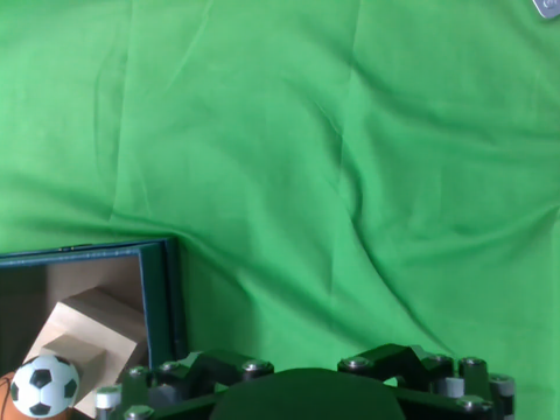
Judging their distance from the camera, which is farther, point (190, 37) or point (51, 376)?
point (190, 37)

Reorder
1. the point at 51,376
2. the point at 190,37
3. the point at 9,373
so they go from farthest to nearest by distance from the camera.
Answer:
the point at 190,37, the point at 9,373, the point at 51,376

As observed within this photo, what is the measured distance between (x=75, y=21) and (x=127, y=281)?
0.692ft

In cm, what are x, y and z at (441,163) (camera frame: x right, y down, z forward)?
(13.0, -3.7, 41.7)

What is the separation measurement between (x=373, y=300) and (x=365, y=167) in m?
0.107

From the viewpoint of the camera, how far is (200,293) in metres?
0.427

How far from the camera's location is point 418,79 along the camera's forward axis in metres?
0.418

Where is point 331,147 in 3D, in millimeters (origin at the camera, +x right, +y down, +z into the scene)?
(42, -50, 422)

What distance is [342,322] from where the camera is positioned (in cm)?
42.0

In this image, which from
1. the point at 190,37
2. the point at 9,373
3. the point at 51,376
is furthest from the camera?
the point at 190,37

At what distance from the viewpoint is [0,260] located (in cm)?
37.1

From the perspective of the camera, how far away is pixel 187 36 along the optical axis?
0.428 m

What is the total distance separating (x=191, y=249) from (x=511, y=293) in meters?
0.258

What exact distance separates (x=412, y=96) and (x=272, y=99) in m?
0.113

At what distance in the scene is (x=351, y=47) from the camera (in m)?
0.421

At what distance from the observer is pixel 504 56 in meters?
0.414

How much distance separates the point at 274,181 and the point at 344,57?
0.375 feet

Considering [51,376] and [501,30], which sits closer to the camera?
[51,376]

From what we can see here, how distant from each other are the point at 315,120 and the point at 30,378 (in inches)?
10.34

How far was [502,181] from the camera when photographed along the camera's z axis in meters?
0.414

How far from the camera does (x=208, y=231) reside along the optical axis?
0.427 metres

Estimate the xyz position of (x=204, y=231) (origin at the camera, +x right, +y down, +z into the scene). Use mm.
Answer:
(-60, 17, 427)
